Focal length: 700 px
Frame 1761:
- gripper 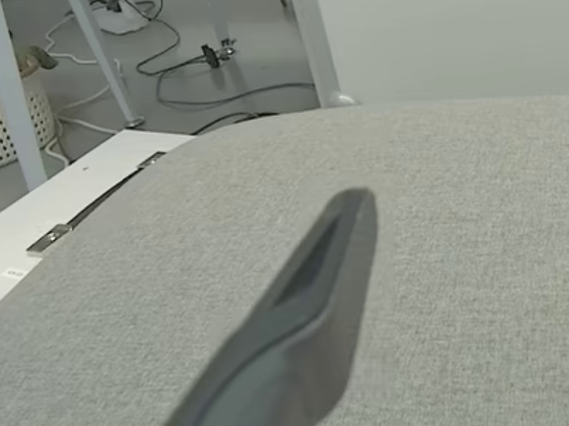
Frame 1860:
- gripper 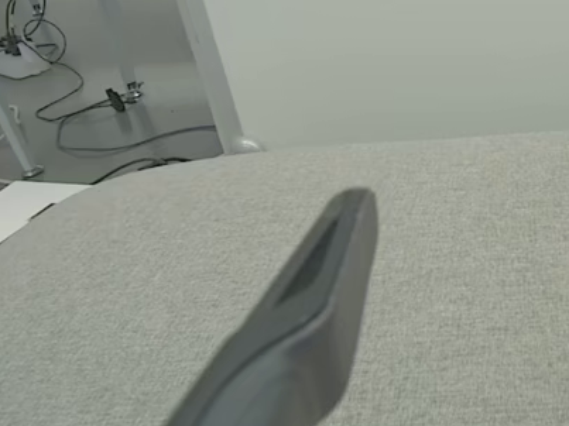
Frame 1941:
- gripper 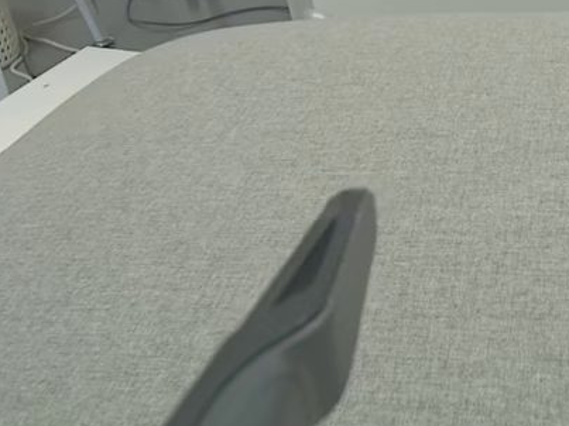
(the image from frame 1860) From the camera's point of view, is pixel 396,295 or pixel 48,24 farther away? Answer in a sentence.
Pixel 48,24, it's more distant.

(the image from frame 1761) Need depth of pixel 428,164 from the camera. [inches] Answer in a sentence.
I'd say 15.3 inches.

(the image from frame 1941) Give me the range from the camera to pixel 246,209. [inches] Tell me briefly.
12.1 inches.

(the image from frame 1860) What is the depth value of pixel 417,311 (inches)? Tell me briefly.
Maybe 12.2 inches.

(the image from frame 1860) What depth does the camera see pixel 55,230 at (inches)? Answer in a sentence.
The camera is 19.5 inches from pixel 55,230.

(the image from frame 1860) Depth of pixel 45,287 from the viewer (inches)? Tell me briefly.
16.9 inches or so.

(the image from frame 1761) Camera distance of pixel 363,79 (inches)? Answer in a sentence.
It's 30.3 inches away.

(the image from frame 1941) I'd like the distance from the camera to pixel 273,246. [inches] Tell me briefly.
Depth: 11.1 inches.

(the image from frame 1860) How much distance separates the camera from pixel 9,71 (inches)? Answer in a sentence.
It's roughly 82.2 inches from the lens.

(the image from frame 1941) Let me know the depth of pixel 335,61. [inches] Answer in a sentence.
The depth is 15.6 inches.

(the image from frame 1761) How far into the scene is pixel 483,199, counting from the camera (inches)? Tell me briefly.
About 13.5 inches from the camera.

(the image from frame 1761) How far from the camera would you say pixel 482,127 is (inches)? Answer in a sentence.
It's about 16.3 inches away.

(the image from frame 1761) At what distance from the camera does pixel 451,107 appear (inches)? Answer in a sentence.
I'd estimate 17.9 inches.

